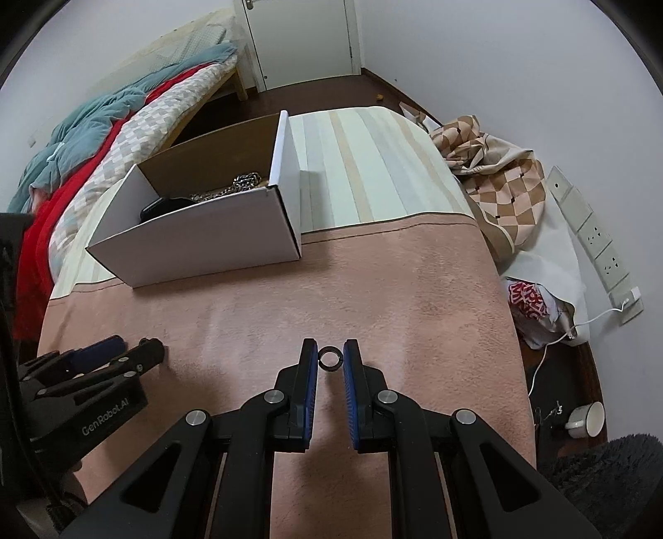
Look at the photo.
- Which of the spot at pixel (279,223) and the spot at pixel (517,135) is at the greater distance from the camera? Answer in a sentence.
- Between the spot at pixel (279,223) and the spot at pixel (517,135), the more distant from the lens is the spot at pixel (517,135).
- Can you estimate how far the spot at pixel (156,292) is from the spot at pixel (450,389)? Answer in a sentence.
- Between the spot at pixel (450,389) and the spot at pixel (156,292), the distance is 24.2 centimeters.
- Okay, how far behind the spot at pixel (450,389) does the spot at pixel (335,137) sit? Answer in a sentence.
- Relative to the spot at pixel (450,389), the spot at pixel (335,137) is further back by 14.6 centimeters.
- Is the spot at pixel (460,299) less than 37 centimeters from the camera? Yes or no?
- yes
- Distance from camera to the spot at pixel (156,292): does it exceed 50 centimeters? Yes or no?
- no
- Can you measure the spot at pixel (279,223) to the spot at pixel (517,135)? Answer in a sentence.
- In the real scene, the spot at pixel (279,223) and the spot at pixel (517,135) are separated by 83.5 centimeters, point to point.
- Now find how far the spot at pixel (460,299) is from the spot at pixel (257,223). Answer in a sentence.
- The distance of the spot at pixel (257,223) from the spot at pixel (460,299) is about 14.3 centimeters.
